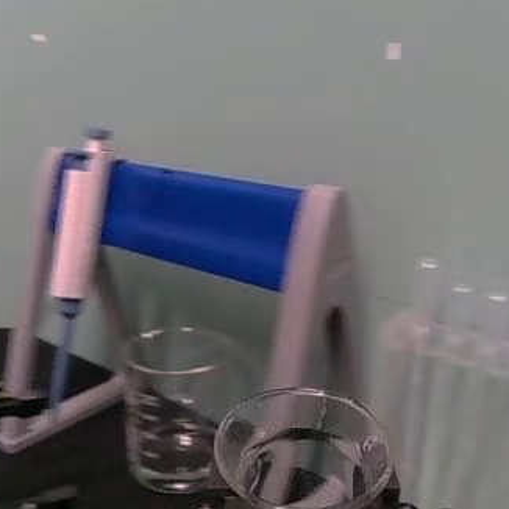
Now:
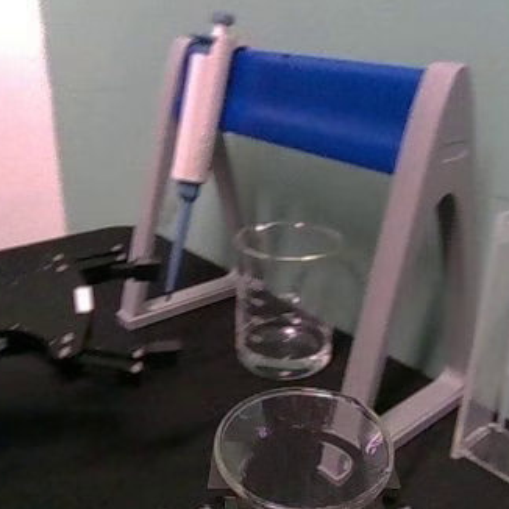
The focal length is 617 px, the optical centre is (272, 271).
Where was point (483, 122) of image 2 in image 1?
[358, 229]
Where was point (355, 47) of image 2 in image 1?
[231, 157]
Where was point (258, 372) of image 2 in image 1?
[154, 487]
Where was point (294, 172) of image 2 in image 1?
[177, 274]
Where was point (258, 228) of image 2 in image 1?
[144, 336]
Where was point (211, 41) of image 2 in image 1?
[88, 157]
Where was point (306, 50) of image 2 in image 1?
[183, 157]
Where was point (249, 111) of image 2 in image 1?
[131, 226]
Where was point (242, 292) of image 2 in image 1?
[132, 405]
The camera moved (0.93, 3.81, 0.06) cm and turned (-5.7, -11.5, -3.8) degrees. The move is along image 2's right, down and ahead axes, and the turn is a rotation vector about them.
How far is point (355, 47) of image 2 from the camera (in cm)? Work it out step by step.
Match in image 1: (231, 157)
Lens distortion: small
With the camera's turn undone = (231, 157) rotated by (5.7, 11.5, 3.8) degrees = (366, 92)
Disparity in y = 92 - 47 = 45 px
Pixels from centre = 92 - 271 = -179 px
Depth = (focal length * move down - pixels from centre * move ahead) / disparity = (617 * 3.81 - (-179) * 0.06) / 45 = (2350.77 - (-10.74)) / 45 = 2361.51 / 45 = 52.5 cm
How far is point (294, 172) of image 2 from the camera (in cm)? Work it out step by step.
Match in image 1: (177, 274)
Lens distortion: small
With the camera's turn undone = (177, 274) rotated by (5.7, 11.5, 3.8) degrees = (304, 210)
Disparity in y = 210 - 172 = 38 px
Pixels from centre = 210 - 271 = -61 px
Depth = (focal length * move down - pixels from centre * move ahead) / disparity = (617 * 3.81 - (-61) * 0.06) / 38 = (2350.77 - (-3.66)) / 38 = 2354.43 / 38 = 62.0 cm
